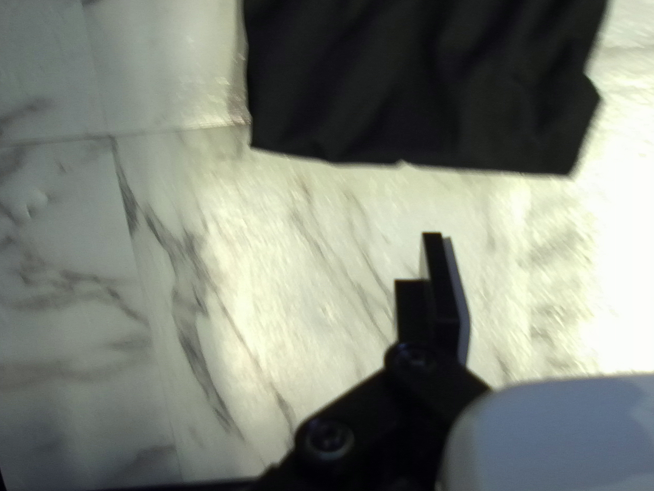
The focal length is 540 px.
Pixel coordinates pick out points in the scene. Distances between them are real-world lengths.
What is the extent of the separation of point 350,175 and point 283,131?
0.06 metres

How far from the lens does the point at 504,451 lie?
0.07m

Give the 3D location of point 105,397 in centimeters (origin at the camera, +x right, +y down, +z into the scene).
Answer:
(-18.6, 12.9, 48.1)

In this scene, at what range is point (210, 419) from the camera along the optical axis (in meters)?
0.48

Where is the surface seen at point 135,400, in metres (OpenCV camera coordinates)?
(-0.161, 0.131, 0.479)

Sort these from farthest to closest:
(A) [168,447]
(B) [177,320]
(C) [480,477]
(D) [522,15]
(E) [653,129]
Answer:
(A) [168,447]
(B) [177,320]
(E) [653,129]
(D) [522,15]
(C) [480,477]

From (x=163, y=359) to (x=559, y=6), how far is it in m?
0.40

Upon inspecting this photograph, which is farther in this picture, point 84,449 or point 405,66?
point 84,449

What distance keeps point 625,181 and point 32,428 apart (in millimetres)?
526

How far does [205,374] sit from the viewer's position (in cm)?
46.9

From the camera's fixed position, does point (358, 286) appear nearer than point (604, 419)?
No

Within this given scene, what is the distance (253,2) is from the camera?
0.38 m

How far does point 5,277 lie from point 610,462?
488 mm

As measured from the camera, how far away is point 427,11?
0.36 meters

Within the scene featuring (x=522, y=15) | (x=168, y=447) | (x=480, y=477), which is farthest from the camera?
(x=168, y=447)

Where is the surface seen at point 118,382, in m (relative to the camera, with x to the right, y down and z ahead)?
(-0.174, 0.115, 0.476)

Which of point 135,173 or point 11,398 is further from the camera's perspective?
point 11,398

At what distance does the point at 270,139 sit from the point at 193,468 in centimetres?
30.2

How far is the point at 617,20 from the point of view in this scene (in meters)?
0.37

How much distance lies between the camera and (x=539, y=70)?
0.36 meters

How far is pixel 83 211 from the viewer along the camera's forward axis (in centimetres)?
44.1

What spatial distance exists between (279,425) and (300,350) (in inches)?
2.90

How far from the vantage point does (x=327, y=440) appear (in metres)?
0.10
